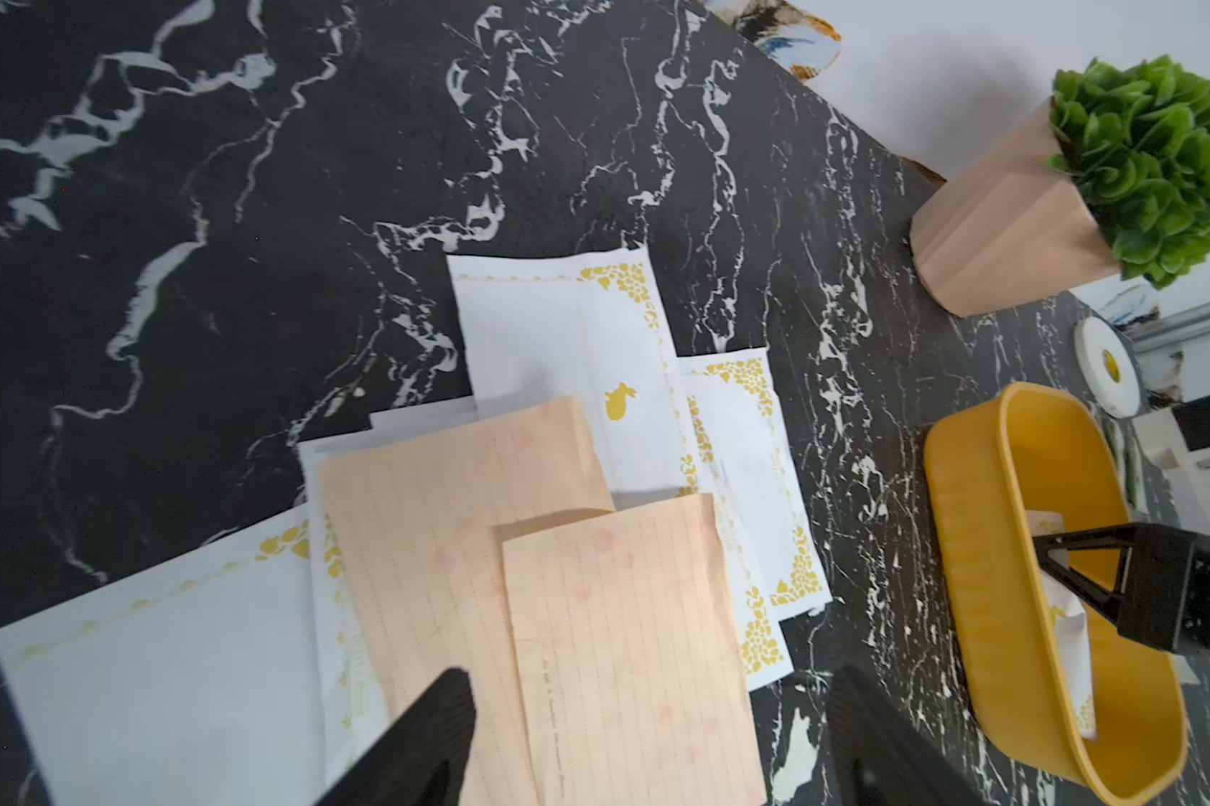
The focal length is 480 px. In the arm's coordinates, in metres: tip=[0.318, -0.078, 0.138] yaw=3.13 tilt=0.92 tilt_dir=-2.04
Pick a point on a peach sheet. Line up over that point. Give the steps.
Peach sheet: at (627, 672)
Spot straight below the gripper: (504, 645)
Error right in the image ≈ 0.053 m
Error up in the image ≈ -0.012 m
Image right, in the arm's axes = (cos(yaw), sin(yaw)) = (cos(3.13), sin(3.13)) = (-1.000, 0.012)
Image up, in the arm's axes = (-sin(yaw), cos(yaw)) = (-0.012, -1.000)
Move = error right · image right + error up · image up = 0.053 · (-1.000, 0.012) + (-0.012) · (-0.012, -1.000) = (-0.053, 0.013) m
Target = tip + move = (0.318, -0.078) + (-0.053, 0.013) = (0.265, -0.065) m
Length of the move = √((-0.053)² + 0.013²) = 0.055 m
Lined up before moving (within 0.02 m)? 0.055 ≥ 0.02, so no
